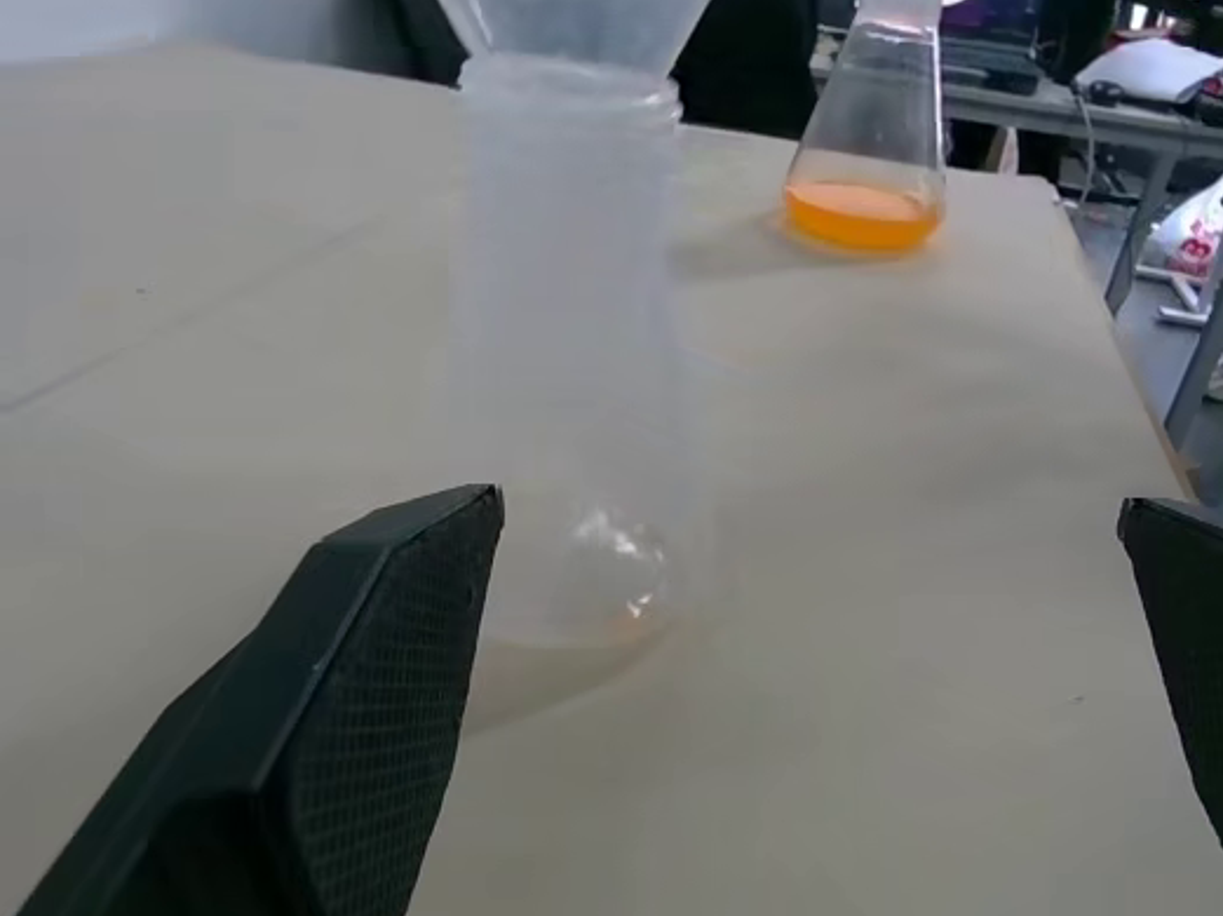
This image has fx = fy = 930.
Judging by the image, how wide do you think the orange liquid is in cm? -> ~3cm.
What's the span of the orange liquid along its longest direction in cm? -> ~8cm.
